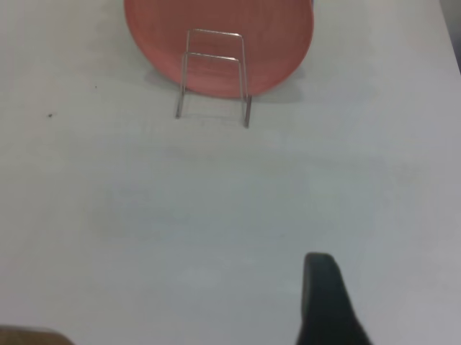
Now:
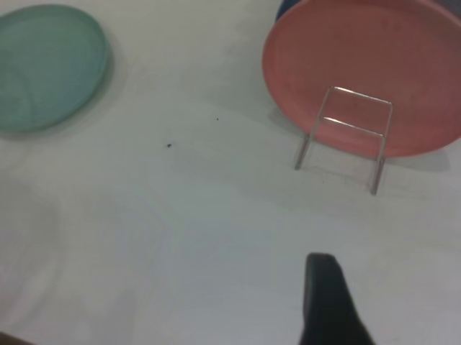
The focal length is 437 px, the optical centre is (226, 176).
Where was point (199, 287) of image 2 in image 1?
[101, 232]
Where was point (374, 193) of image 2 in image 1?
[247, 126]
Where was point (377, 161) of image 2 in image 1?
[245, 100]
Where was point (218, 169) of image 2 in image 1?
[103, 129]
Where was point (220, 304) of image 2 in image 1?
[124, 243]
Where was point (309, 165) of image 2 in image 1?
[188, 113]
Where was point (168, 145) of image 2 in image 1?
[49, 115]
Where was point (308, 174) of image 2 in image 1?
[188, 120]
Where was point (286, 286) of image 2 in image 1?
[183, 214]
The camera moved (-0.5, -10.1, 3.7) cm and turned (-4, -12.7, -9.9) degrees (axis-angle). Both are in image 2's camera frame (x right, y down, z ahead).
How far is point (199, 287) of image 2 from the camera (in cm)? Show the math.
Match in image 1: (101, 232)
Lens distortion: small
With the camera's turn undone = (101, 232) rotated by (4, 12.7, 9.9) degrees = (196, 187)
Disparity in y = 187 - 287 = -100 px
Pixels from centre = 187 - 176 = 11 px
Depth = (focal length * move down - pixels from centre * move ahead) / disparity = (437 * (-10.1) - 11 * 3.7) / (-100) = (-4413.7 - 40.7) / (-100) = -4454.4 / (-100) = 44.5 cm
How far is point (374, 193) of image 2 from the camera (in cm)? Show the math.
Match in image 1: (247, 126)
Lens distortion: small
With the camera's turn undone = (247, 126) rotated by (4, 12.7, 9.9) degrees = (359, 106)
Disparity in y = 106 - 193 = -87 px
Pixels from centre = 106 - 176 = -70 px
Depth = (focal length * move down - pixels from centre * move ahead) / disparity = (437 * (-10.1) - (-70) * 3.7) / (-87) = (-4413.7 - (-259)) / (-87) = -4154.7 / (-87) = 47.8 cm
